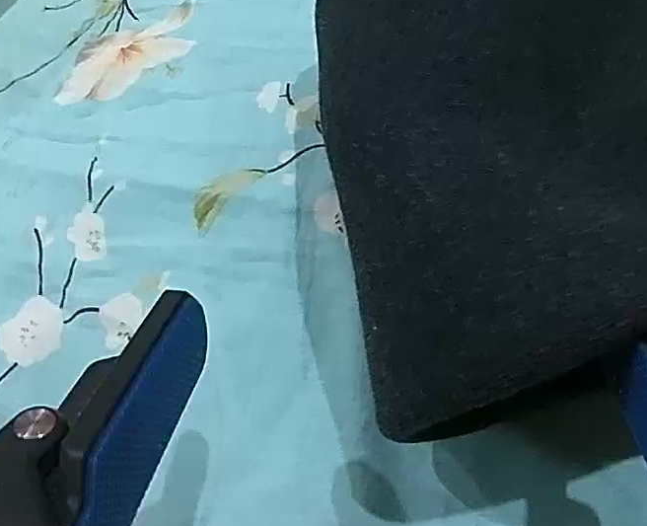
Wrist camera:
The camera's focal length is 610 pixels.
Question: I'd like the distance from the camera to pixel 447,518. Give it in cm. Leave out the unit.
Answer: 14.3

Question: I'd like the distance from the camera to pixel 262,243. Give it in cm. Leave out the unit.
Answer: 20.0

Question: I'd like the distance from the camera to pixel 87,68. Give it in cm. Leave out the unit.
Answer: 27.5

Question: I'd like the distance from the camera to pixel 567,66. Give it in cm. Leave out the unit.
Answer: 15.0

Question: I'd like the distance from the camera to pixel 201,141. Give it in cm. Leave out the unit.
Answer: 23.0

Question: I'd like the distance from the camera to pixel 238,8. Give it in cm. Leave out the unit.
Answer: 27.4

